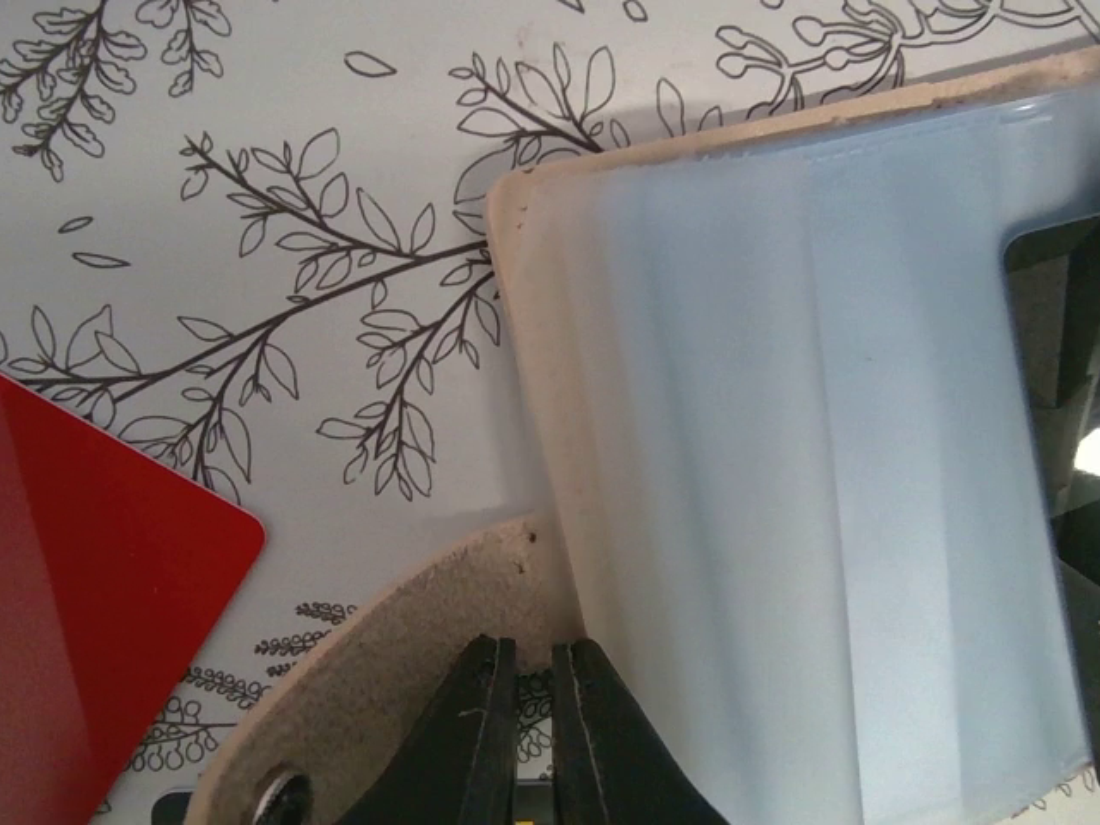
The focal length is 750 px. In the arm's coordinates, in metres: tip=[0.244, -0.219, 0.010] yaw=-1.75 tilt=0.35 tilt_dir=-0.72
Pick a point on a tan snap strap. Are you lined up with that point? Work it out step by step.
Tan snap strap: pixel (378, 690)
Spot straight below the gripper: (535, 672)
Offset right in the image: about -0.020 m
Offset up in the image: about -0.001 m
Image right, in the arm's axes = (cos(yaw), sin(yaw)) = (cos(-1.75), sin(-1.75)) = (-0.178, -0.984)
Image up, in the arm's axes = (-sin(yaw), cos(yaw)) = (0.984, -0.178)
Move = offset right * image right + offset up * image up = -0.020 * (-0.178, -0.984) + (-0.001) * (0.984, -0.178) = (0.003, 0.020) m
New position = tip + move = (0.244, -0.219) + (0.003, 0.020) = (0.247, -0.199) m
Length of the move = sqrt(0.003^2 + 0.020^2) = 0.02022 m
Lined up (within 0.02 m)? 0.02022 >= 0.02, so no
